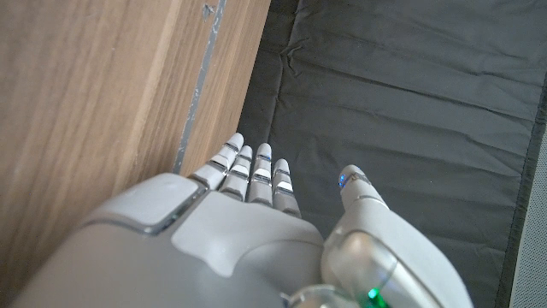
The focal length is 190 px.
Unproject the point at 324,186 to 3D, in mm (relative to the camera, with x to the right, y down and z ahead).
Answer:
(136, 69, 543)

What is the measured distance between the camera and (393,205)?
546 millimetres

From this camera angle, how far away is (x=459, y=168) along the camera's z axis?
0.552 m

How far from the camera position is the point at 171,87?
18.5 cm

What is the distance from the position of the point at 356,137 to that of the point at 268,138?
0.254m

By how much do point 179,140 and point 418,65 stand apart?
0.666 m

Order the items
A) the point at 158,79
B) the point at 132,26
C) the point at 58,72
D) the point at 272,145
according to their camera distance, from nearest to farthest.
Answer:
the point at 58,72 → the point at 132,26 → the point at 158,79 → the point at 272,145

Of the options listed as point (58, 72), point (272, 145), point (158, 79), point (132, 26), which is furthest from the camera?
point (272, 145)

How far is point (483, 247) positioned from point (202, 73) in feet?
2.726

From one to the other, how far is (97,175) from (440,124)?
0.742 meters

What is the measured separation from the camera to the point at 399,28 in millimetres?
558

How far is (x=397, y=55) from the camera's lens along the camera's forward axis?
0.556 meters

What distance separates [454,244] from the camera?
0.549 metres

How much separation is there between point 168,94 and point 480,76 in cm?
81.2

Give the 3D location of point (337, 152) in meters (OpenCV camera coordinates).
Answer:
(0.174, -0.021, 0.547)

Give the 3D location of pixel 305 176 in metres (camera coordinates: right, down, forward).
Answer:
(0.082, 0.042, 0.543)

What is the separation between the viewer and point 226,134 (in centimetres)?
42.1

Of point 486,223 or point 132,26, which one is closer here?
point 132,26

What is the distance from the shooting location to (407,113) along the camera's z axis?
0.552 metres

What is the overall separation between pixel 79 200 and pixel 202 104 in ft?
0.567

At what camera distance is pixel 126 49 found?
127 mm

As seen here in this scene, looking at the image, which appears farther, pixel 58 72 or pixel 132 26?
pixel 132 26

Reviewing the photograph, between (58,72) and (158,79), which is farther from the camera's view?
(158,79)
